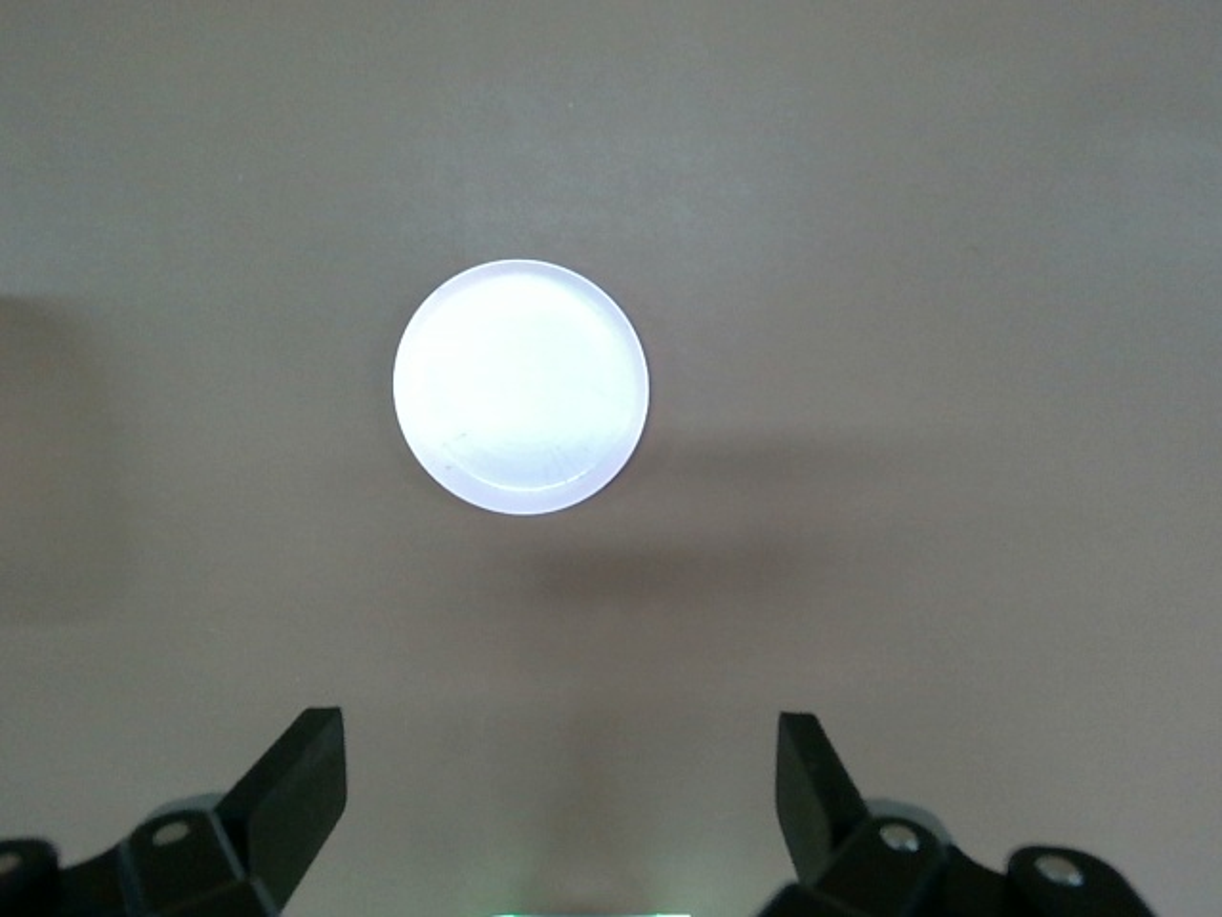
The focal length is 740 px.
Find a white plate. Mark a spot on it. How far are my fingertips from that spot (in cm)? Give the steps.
Where the fingertips would meet: pixel (567, 730), depth ≈ 16.4 cm
White plate: pixel (520, 388), depth ≈ 55.0 cm
Forward = object depth - fingertip depth = 55.0 - 16.4 = 38.6 cm
Right of the fingertips ≈ -6.0 cm
Down from the fingertips ≈ -11.4 cm
Straight-line distance = sqrt(forward^2 + right^2 + down^2) = sqrt(38.6^2 + (-6.0)^2 + (-11.4)^2) = 40.7 cm
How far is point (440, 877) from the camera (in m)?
0.637
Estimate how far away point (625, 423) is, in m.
0.548
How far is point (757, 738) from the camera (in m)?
0.608
